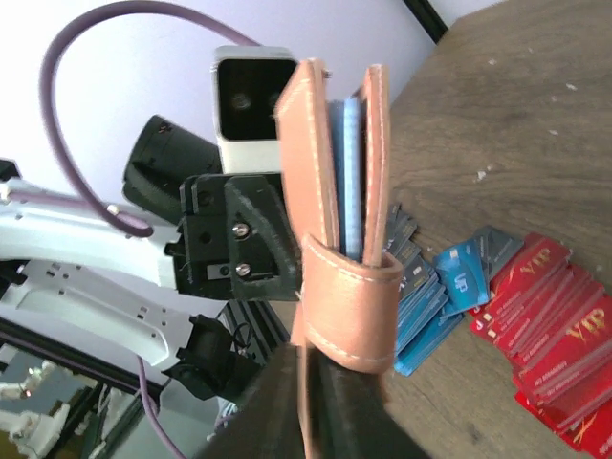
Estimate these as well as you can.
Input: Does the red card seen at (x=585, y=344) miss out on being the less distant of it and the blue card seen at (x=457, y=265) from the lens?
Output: no
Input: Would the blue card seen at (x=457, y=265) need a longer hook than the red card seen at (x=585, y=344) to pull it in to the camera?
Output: yes
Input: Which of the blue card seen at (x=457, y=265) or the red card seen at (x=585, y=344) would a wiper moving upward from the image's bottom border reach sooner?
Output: the red card
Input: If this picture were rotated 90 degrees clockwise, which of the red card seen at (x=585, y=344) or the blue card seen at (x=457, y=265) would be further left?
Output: the red card
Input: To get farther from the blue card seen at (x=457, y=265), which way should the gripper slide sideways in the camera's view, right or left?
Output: left
